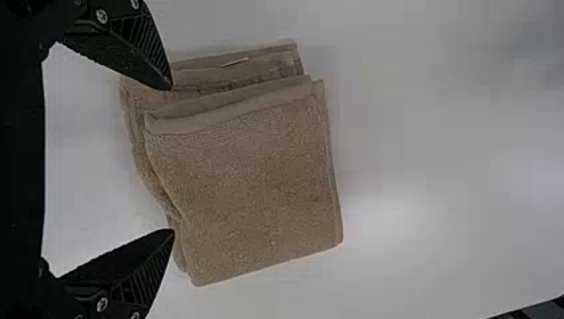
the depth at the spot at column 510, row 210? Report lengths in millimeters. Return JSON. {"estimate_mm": 450}
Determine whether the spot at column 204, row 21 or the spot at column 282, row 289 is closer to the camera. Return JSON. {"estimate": "spot at column 204, row 21"}
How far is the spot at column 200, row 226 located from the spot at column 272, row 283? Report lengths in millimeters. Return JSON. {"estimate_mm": 155}
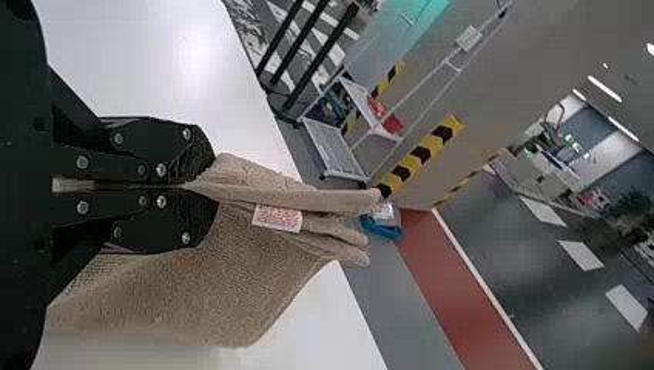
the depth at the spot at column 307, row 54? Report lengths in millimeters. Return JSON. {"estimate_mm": 3614}
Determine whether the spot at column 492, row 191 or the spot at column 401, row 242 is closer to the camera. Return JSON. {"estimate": "spot at column 401, row 242"}
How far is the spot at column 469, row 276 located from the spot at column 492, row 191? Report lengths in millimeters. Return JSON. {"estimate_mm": 2650}
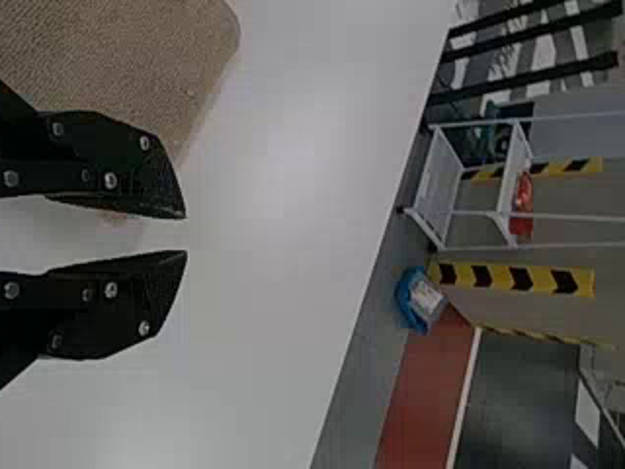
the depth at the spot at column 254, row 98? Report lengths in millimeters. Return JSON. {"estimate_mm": 411}
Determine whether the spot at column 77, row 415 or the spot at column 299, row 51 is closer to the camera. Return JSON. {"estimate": "spot at column 77, row 415"}
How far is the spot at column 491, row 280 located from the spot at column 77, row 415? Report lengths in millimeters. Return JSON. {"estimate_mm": 2086}
